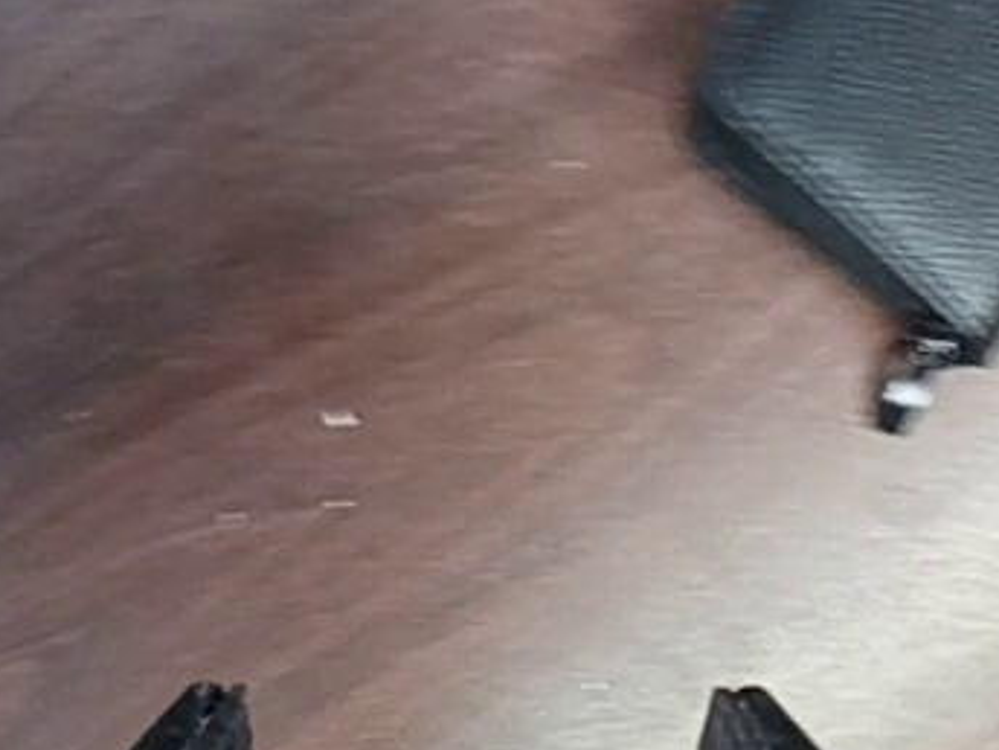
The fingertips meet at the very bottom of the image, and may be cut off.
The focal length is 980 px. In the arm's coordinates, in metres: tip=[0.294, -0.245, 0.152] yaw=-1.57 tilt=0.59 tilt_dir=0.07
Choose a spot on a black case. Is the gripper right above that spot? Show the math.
Black case: pixel (922, 79)
Spot straight below the gripper: (502, 538)
Gap right in the image ≈ 0.099 m
Gap up in the image ≈ 0.106 m
Image right, in the arm's axes = (cos(yaw), sin(yaw)) = (cos(-1.57), sin(-1.57)) = (0.001, -1.000)
Image up, in the arm's axes = (-sin(yaw), cos(yaw)) = (1.000, 0.001)
Move = gap right × image right + gap up × image up = 0.099 × (0.001, -1.000) + 0.106 × (1.000, 0.001) = (0.106, -0.099) m
New position = tip + move = (0.294, -0.245) + (0.106, -0.099) = (0.400, -0.344) m
Length of the move = √(0.106² + (-0.099)²) = 0.145 m
Lined up (within 0.02 m)? 0.145 ≥ 0.02, so no
